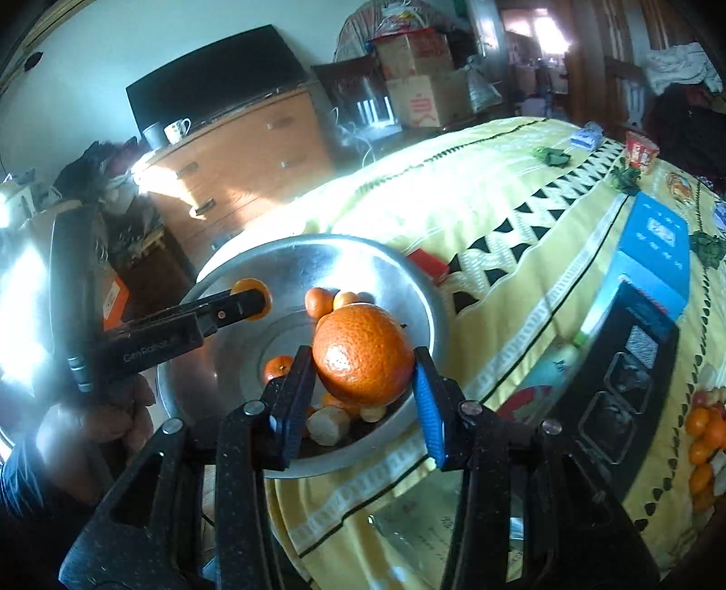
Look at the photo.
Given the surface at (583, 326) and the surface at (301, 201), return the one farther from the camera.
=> Farther: the surface at (301, 201)
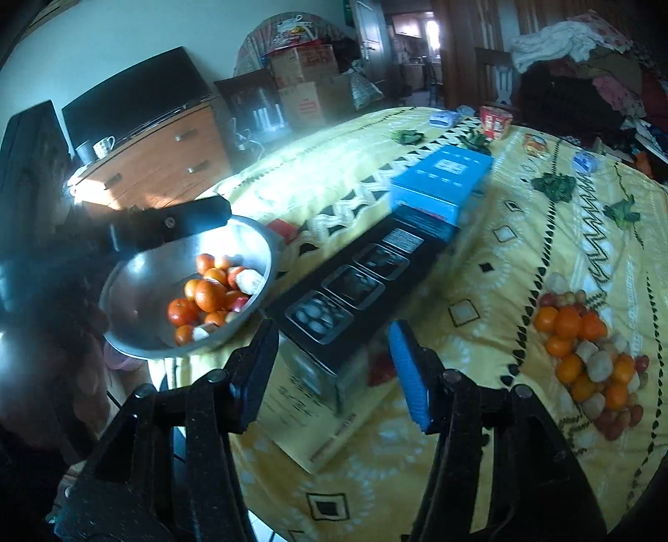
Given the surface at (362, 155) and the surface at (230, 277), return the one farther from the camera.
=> Farther: the surface at (362, 155)
